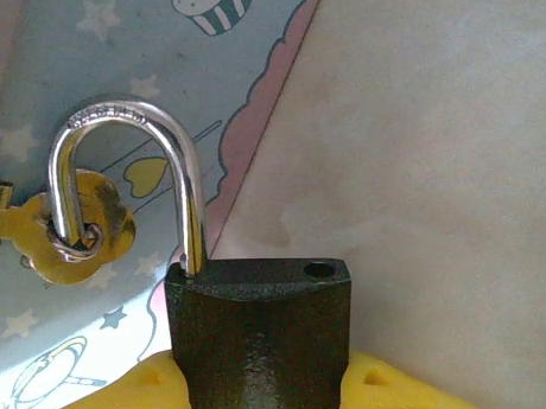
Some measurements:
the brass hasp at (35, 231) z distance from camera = 8 centimeters
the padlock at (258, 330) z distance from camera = 8 centimeters
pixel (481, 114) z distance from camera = 8 centimeters
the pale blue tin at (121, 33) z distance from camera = 8 centimeters
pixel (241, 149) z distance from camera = 11 centimeters
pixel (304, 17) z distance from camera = 11 centimeters
